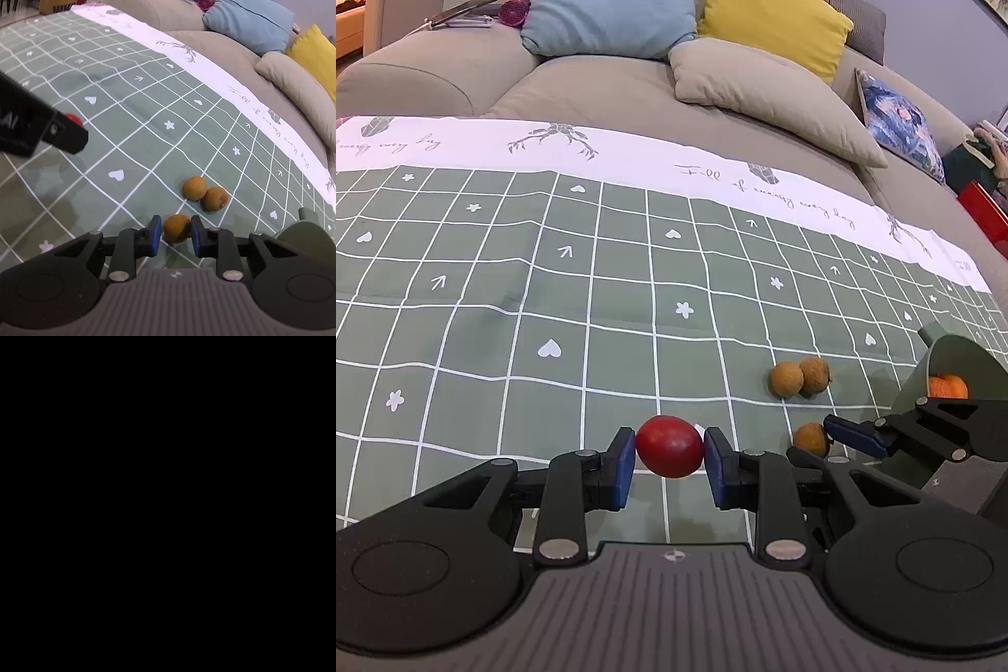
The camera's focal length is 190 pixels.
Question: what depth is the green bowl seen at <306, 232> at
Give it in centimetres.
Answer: 14.5 cm

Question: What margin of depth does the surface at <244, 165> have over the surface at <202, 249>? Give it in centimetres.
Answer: 17.1 cm

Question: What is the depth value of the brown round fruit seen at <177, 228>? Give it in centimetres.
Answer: 13.8 cm

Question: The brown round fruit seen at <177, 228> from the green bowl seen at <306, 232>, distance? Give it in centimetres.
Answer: 12.9 cm

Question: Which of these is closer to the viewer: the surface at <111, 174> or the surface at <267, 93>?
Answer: the surface at <111, 174>

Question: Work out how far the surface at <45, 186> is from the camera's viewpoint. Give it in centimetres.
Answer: 14.9 cm

